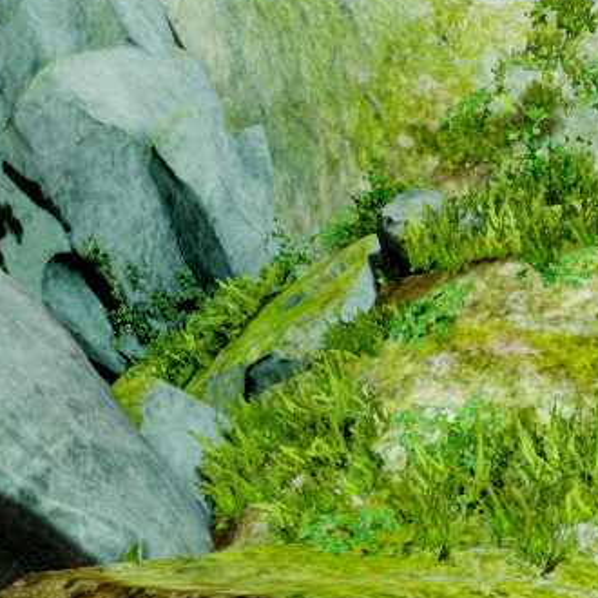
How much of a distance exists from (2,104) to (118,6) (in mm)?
2413

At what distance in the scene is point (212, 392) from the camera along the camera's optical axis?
6314 millimetres

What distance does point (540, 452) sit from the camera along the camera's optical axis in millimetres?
2943

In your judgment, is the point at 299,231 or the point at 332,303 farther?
the point at 299,231

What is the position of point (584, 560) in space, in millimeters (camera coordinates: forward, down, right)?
(2158, 1025, 1111)

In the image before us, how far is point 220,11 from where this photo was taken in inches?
398

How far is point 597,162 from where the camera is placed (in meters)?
7.18

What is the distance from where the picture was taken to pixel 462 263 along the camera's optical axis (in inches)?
204

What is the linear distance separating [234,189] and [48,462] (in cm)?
696

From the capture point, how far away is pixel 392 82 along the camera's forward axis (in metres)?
8.90

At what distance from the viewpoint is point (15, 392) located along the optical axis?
8.70ft

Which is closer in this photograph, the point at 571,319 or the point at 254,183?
the point at 571,319

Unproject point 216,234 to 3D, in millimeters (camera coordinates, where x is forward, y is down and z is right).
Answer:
(8935, -881, -1254)

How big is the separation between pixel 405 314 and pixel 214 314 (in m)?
2.98

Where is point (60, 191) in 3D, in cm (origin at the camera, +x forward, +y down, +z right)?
(945, -161, -378)

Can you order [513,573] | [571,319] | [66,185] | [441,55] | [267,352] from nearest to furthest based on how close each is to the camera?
[513,573]
[571,319]
[267,352]
[441,55]
[66,185]

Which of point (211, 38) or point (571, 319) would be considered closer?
point (571, 319)

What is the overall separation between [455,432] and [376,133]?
6.46 m

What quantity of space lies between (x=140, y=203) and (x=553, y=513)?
8.33 meters

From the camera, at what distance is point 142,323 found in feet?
32.6

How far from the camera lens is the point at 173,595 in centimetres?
120

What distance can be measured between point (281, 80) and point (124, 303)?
14.1ft

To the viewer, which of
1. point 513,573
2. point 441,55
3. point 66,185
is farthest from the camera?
point 66,185
